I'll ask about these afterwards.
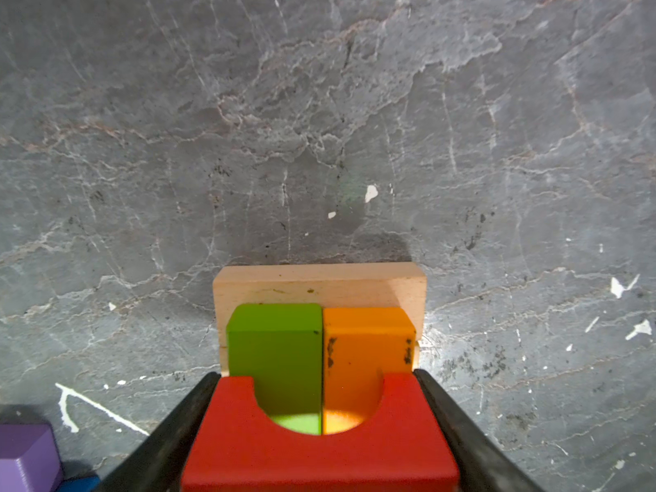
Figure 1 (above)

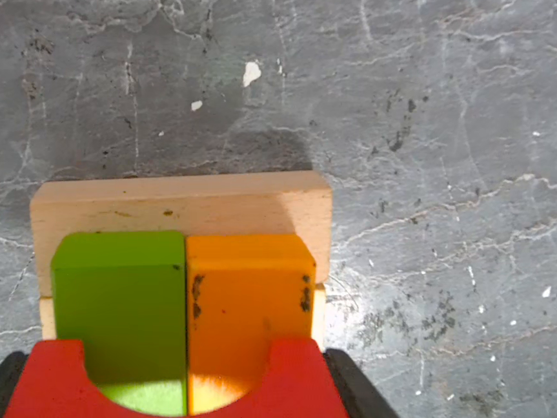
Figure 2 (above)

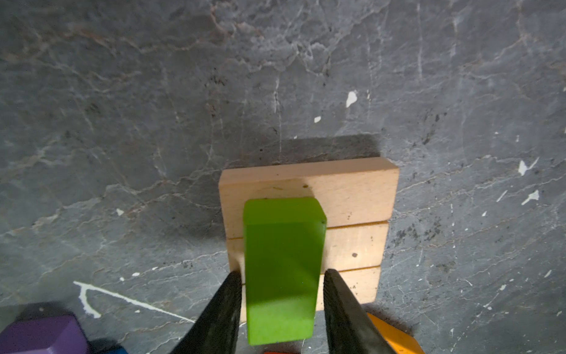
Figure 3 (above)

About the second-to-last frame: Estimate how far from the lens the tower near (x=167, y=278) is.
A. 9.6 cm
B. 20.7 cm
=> A
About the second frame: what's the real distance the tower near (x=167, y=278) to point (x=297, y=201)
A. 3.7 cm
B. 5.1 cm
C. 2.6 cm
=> A
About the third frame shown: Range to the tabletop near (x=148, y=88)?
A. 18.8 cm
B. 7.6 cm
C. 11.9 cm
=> B
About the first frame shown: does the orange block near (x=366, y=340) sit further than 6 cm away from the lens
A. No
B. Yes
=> B
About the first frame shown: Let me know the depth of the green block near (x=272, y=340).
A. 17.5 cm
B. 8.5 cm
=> B
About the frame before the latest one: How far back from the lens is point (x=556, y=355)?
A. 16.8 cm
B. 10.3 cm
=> A
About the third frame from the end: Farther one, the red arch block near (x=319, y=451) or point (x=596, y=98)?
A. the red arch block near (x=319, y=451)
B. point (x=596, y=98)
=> B
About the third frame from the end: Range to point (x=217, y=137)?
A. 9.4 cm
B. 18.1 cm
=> A
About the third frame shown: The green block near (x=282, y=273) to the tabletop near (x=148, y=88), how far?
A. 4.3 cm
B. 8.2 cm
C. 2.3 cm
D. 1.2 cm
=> B
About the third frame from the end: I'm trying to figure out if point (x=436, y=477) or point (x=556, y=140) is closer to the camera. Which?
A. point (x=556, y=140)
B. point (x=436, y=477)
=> B
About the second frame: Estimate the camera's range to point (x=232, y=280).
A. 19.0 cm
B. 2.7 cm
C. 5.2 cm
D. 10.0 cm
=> D
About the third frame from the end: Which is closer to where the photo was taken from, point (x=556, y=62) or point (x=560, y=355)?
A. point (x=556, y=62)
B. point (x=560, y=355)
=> A
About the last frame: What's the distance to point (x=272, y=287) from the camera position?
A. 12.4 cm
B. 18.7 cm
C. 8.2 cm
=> C
